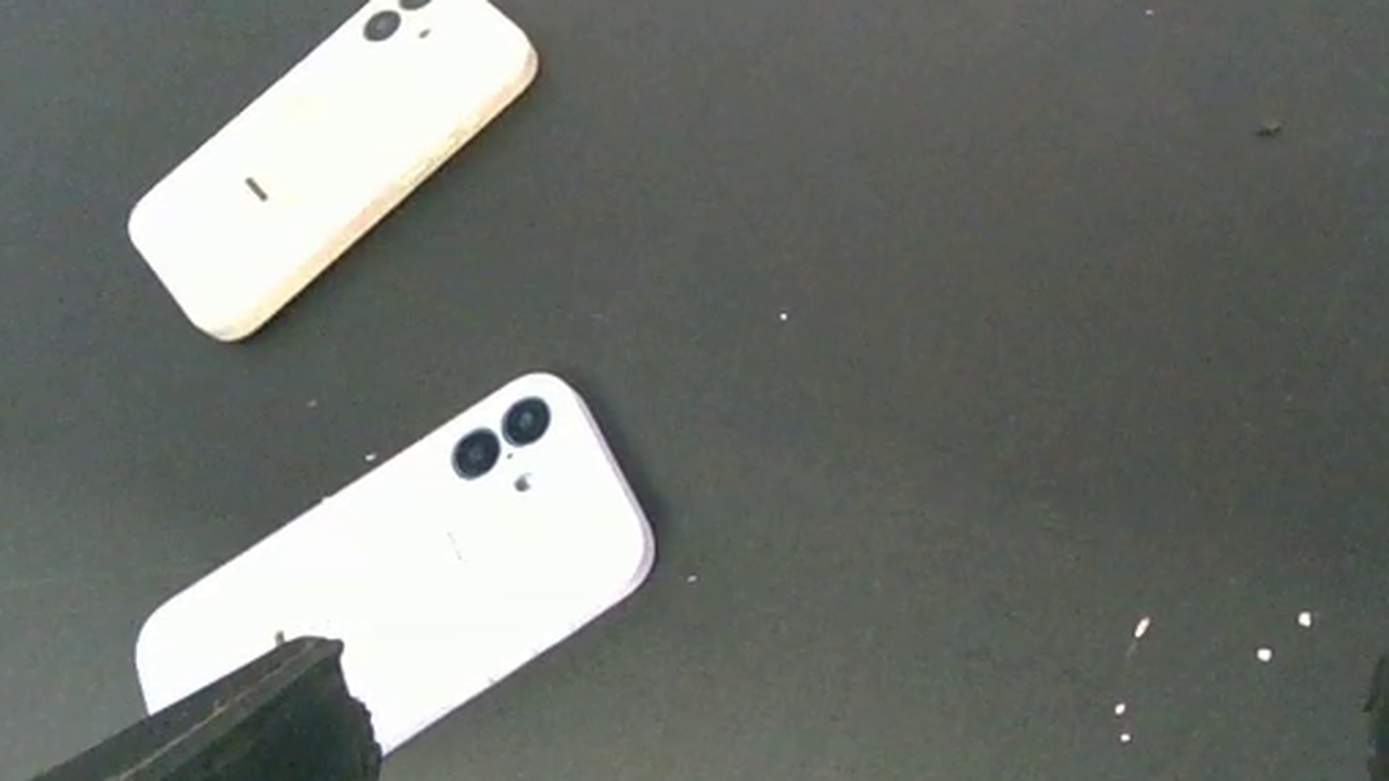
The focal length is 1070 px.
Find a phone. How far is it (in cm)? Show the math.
Position in the image: (326, 151)
Opposite edges: (170, 288), (492, 6)
Span in pixels = sqrt((492 - 170)^2 + (288 - 6)^2) = 428 px
Physical span ≈ 14.9 cm
Distance = focal length * physical span / span in pixels = 1070 * 14.9 / 428 = 37.2 cm
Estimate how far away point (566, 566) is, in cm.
30.0
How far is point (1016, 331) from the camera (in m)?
0.315
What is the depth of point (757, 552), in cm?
30.2
